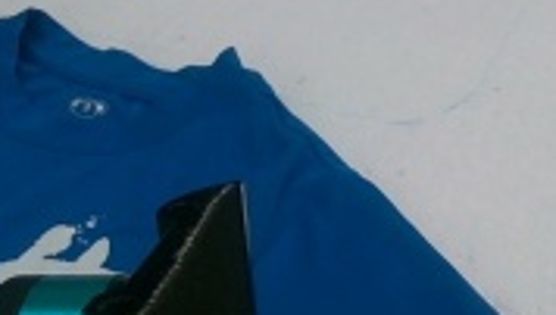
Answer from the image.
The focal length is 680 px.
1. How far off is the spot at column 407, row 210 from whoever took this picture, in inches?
9.5
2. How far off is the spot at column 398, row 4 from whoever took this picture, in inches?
13.4
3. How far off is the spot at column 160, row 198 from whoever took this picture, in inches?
10.6
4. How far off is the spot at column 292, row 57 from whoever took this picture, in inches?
12.8
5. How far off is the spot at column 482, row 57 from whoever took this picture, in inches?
11.7
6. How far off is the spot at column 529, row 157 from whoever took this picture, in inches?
9.7
